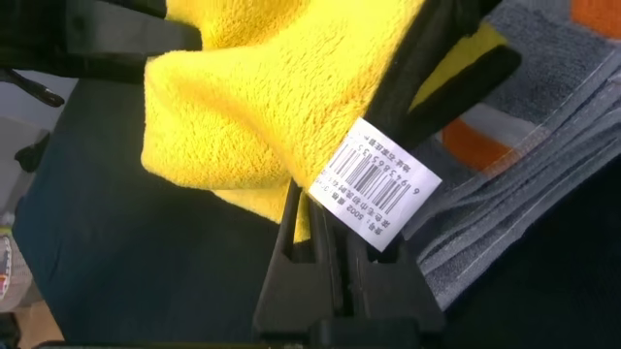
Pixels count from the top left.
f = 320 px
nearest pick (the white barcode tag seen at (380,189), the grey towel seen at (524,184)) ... The white barcode tag
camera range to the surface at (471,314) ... 16.4 centimeters
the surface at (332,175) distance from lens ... 8.3 centimeters
